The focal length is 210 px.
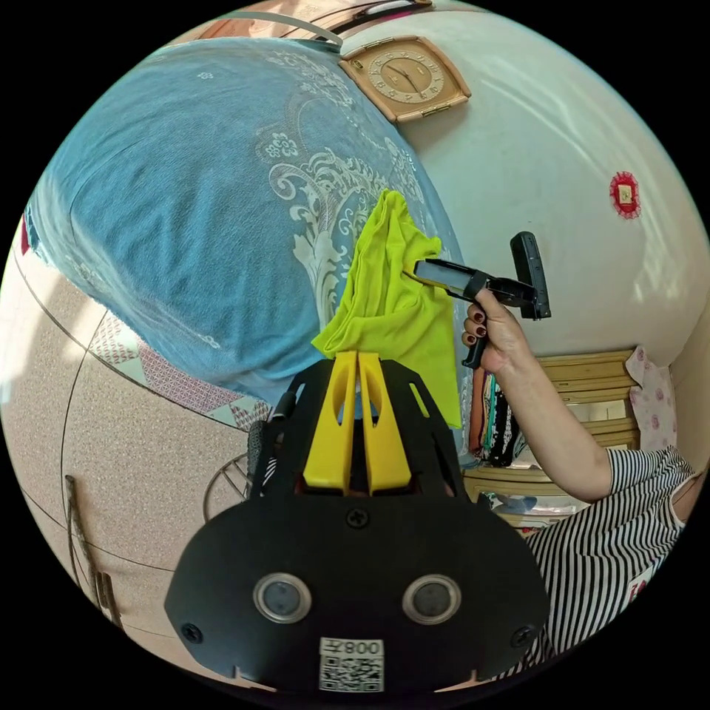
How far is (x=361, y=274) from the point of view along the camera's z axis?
356 mm

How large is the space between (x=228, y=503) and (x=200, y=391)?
2.202 ft

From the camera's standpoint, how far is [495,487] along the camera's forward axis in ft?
7.146

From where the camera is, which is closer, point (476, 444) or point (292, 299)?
point (292, 299)

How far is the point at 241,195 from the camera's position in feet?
0.652

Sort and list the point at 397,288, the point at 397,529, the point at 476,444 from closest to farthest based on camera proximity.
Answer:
the point at 397,529, the point at 397,288, the point at 476,444

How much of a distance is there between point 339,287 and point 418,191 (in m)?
1.023

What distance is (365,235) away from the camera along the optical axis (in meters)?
0.405

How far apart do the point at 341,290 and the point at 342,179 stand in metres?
0.309

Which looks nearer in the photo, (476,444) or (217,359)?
(217,359)

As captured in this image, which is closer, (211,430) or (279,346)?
(279,346)

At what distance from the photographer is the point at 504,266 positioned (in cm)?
159.3

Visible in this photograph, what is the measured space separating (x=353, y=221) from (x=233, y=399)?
104.5 cm

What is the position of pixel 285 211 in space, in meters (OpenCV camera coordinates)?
(-0.108, -0.227, 0.262)

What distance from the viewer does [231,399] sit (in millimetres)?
1001

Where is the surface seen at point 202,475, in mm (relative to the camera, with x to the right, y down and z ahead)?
(-822, 623, 815)

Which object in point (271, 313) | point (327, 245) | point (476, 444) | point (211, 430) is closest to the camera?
point (271, 313)

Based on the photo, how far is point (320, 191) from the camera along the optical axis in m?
0.323

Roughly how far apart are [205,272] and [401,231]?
0.507m

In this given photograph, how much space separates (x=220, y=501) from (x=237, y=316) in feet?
4.041

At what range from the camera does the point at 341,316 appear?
1.020ft

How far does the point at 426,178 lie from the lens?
1.052m

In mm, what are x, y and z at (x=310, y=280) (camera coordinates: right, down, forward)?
(-68, -120, 298)
